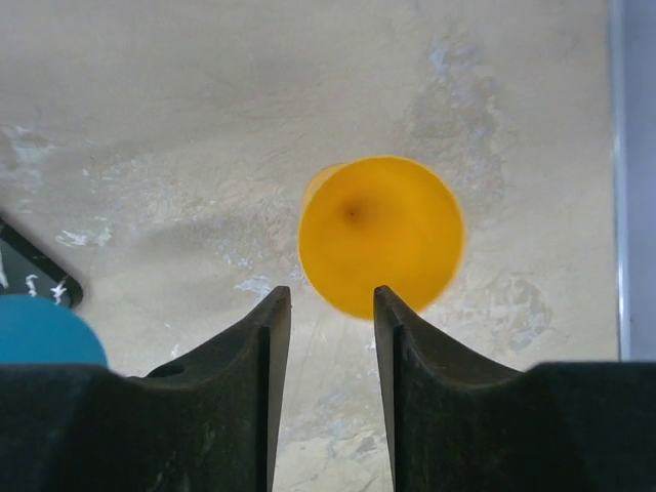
How far into the scene is the point at x=260, y=318, counting from the camera?
The scene depth at the point at x=260, y=318 is 11.0 centimeters.
Is the point at x=91, y=159 out past 70 centimeters from the camera?
No
Estimate the camera's range to the point at x=619, y=197.
Along the camera's viewing axis, the point at x=619, y=197 is 38.5 centimeters out.
From this vantage point, how far off is the point at x=158, y=378?
Relative to the camera, the point at x=158, y=378 sits at a depth of 6.9 centimeters.
Camera-to-point at x=157, y=328 range?
The distance from the camera to the point at x=157, y=328 is 36.3 centimeters.
